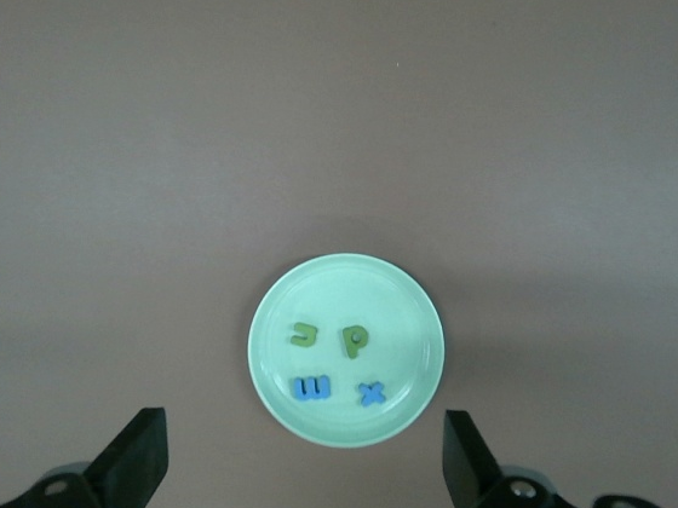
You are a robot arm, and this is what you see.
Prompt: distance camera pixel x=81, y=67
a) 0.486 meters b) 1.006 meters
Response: a)

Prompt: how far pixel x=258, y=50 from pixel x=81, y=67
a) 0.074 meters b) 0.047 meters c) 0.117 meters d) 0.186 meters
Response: d)

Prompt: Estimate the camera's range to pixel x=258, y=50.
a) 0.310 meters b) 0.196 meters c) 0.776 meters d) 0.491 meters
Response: d)

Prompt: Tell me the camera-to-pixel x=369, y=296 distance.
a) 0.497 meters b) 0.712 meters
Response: a)

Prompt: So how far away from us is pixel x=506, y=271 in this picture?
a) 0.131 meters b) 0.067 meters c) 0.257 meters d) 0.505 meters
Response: d)

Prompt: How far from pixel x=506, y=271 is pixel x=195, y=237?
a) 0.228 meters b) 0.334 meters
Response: b)

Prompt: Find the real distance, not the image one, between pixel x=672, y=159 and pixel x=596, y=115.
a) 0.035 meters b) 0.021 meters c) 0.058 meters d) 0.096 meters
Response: d)

